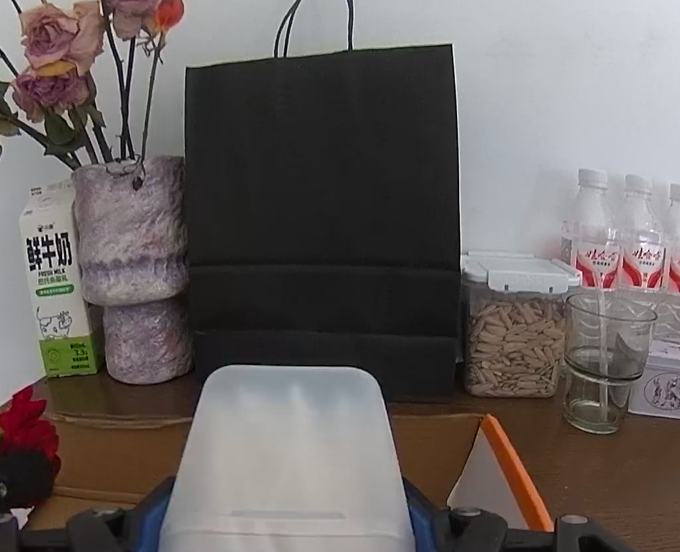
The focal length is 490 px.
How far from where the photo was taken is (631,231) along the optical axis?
18.50 inches

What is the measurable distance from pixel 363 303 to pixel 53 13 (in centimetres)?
38.0

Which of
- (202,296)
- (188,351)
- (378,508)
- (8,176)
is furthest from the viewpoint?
(8,176)

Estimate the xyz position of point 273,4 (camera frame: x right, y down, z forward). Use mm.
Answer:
(-66, -318, 503)

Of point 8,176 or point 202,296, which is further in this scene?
point 8,176

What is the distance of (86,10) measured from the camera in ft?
1.129

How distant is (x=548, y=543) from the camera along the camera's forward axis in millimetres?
79

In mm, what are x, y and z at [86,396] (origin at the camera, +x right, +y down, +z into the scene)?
(-273, 123, 470)

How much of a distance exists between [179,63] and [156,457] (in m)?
0.449

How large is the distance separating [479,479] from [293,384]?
162 mm

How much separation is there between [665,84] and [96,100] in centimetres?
63.5

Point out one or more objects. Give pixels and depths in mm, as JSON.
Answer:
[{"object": "frosted tub", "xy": [287, 489], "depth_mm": 104}]

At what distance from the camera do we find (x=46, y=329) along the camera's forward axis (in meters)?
0.510

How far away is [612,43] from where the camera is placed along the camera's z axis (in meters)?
0.465

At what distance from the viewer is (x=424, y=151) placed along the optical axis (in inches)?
16.15

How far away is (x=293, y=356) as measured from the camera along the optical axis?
1.516 feet

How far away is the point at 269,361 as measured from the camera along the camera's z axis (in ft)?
1.527

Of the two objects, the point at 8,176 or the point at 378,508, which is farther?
the point at 8,176
